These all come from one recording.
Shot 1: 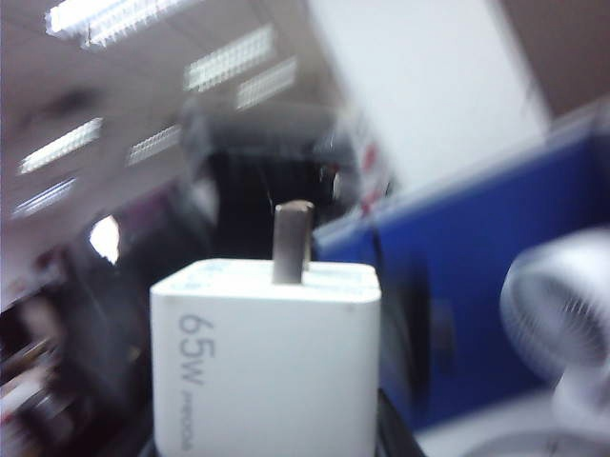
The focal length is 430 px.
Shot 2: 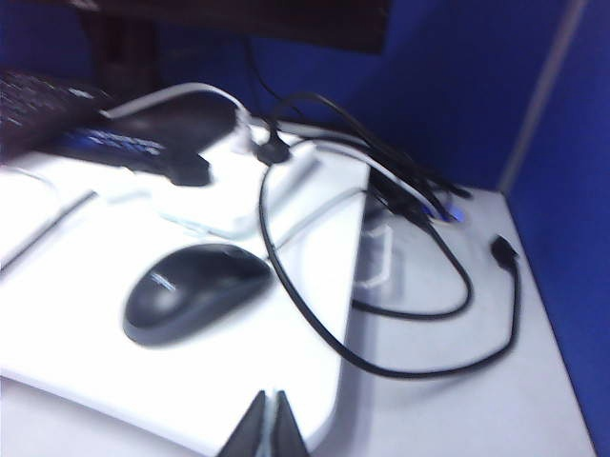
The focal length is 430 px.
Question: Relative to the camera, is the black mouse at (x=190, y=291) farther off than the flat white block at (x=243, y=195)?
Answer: no

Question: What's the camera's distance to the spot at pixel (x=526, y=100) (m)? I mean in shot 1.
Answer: 1.74

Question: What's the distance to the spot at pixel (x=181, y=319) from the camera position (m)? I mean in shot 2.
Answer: 0.28

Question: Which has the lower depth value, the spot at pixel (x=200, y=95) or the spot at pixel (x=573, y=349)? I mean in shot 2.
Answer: spot at pixel (x=573, y=349)

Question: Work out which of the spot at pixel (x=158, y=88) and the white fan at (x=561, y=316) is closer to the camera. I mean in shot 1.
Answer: white fan at (x=561, y=316)

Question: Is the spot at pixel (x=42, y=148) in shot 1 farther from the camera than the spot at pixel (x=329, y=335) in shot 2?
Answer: yes

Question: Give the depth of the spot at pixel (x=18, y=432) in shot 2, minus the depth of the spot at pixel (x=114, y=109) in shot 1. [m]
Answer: -3.18

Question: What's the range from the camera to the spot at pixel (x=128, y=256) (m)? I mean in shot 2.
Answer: 0.35

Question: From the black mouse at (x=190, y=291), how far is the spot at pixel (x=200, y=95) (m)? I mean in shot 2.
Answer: 0.43

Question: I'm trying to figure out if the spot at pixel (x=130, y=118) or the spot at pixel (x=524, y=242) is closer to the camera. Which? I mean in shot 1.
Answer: spot at pixel (x=524, y=242)

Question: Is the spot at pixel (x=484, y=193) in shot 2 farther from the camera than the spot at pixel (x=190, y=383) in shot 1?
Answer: yes

